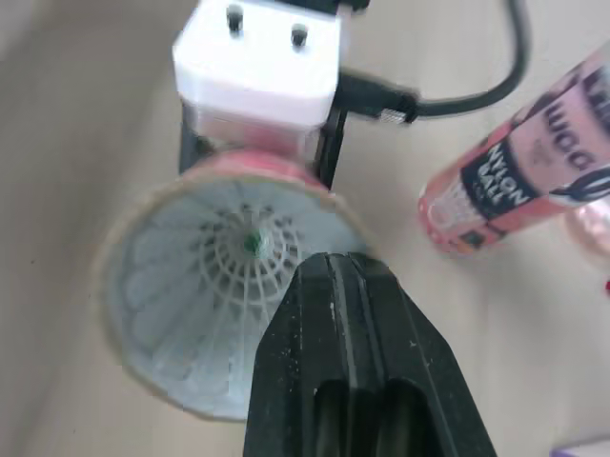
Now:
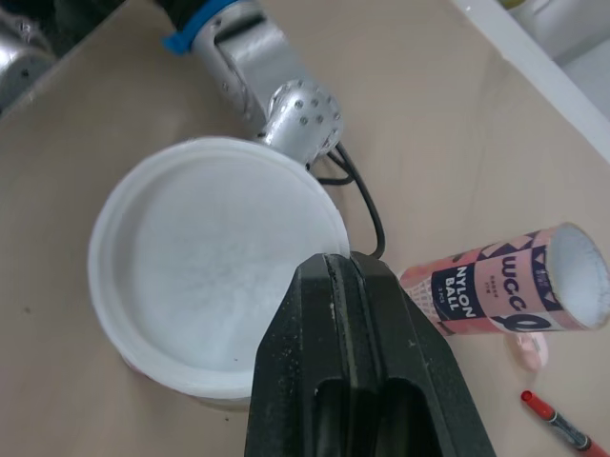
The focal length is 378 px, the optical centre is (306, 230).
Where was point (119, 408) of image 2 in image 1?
[133, 427]
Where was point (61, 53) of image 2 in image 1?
out of view
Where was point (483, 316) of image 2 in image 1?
[538, 195]
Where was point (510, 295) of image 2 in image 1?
[567, 154]
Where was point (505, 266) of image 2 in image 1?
[550, 119]
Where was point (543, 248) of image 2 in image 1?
[597, 73]
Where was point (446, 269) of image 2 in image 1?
[476, 159]
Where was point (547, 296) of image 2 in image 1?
out of view
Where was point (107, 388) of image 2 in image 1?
[111, 409]
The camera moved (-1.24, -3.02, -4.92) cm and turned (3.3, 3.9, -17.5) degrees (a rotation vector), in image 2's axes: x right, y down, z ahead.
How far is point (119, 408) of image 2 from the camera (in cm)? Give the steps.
In image 1: (133, 427)
Lens distortion: small
Corrected for the turn = (133, 427) rotated by (-3.3, -3.9, 17.5) degrees = (36, 393)
Parallax in x = 36 - 119 = -83 px
Pixels from centre = 36 - 306 = -270 px
Depth = (focal length * move right - pixels from centre * move ahead) / parallax = (378 * (-1.24) - (-270) * (-4.92)) / (-83) = (-468.72 - 1328.4) / (-83) = -1797.12 / (-83) = 21.7 cm
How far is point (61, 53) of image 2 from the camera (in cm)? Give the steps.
In image 1: out of view, so can't triangulate
Estimated depth: about 24.8 cm
